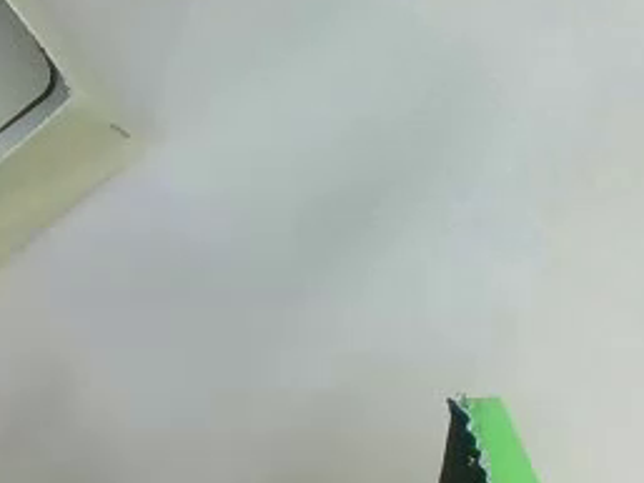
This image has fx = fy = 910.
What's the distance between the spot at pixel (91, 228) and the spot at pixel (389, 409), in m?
0.093 m.
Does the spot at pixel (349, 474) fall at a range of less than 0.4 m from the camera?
Yes.
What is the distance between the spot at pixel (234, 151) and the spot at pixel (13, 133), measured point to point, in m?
0.061 m.
